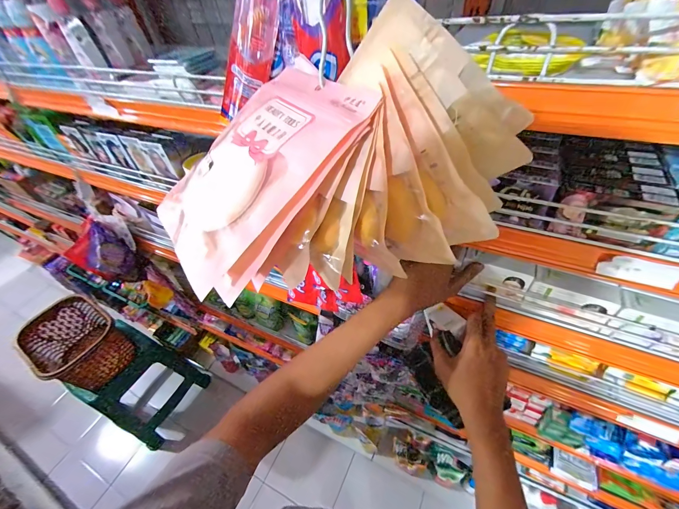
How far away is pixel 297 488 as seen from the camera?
1190 millimetres

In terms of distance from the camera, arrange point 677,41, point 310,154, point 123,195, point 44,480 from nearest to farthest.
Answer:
1. point 310,154
2. point 677,41
3. point 123,195
4. point 44,480

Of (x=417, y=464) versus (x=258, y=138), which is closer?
(x=258, y=138)

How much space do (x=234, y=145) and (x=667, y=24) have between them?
32.5 centimetres

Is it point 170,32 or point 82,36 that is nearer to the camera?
point 82,36

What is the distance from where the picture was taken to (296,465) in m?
1.228

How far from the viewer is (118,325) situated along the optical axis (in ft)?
3.948

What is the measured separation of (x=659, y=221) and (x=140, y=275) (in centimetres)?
114.9

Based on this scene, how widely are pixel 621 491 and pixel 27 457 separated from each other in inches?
87.70

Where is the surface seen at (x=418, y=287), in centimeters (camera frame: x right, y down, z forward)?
(10.2, 4.3, 38.1)

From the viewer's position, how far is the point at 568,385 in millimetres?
511

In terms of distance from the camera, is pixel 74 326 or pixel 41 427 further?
pixel 41 427

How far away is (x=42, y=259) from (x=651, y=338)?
9.514 ft

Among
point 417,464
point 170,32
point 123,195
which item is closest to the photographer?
point 170,32

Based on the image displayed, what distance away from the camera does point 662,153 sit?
323mm

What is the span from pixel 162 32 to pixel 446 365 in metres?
0.896

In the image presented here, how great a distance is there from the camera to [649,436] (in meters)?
0.474

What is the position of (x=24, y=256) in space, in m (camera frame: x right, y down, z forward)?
(-2.099, 0.014, 1.973)

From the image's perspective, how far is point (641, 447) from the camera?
0.482 meters

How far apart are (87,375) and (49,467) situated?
832mm

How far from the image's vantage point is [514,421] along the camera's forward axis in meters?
0.636

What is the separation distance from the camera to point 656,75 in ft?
0.692

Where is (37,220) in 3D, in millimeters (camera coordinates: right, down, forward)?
(-1505, -168, 1477)
